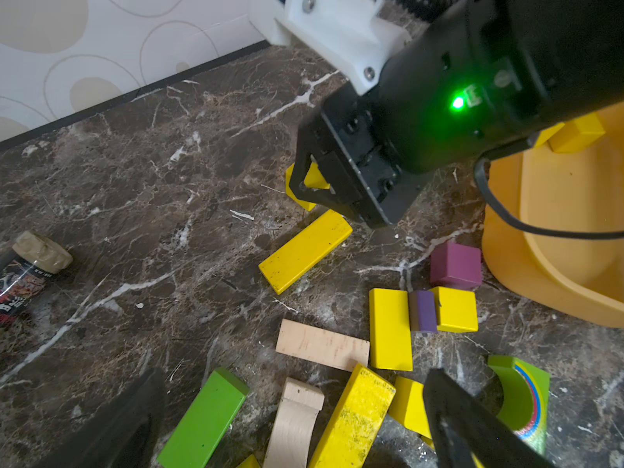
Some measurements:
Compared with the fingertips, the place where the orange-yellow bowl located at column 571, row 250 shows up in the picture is higher.
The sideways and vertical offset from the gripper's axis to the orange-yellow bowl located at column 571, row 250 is 27.6 cm right and 4.4 cm down.
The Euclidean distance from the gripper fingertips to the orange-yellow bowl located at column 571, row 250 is 32.4 cm.
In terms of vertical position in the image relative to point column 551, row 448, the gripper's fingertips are further up.
